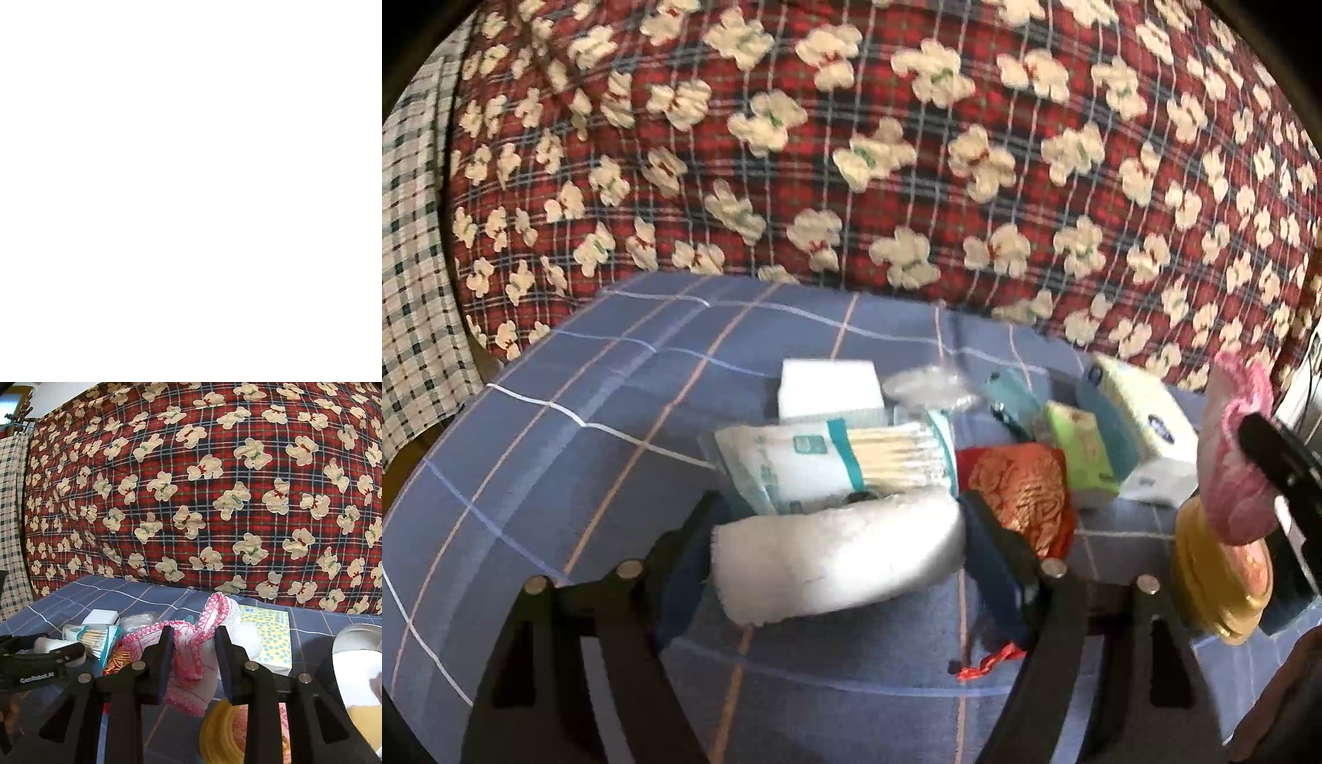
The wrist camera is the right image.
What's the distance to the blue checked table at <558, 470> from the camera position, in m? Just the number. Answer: 0.156
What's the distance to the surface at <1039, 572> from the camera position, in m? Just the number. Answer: 0.071
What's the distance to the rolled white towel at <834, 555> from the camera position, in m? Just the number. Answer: 0.093
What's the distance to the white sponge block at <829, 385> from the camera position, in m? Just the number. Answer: 0.202
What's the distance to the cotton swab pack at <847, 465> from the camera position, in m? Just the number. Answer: 0.150
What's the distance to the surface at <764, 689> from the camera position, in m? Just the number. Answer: 0.102
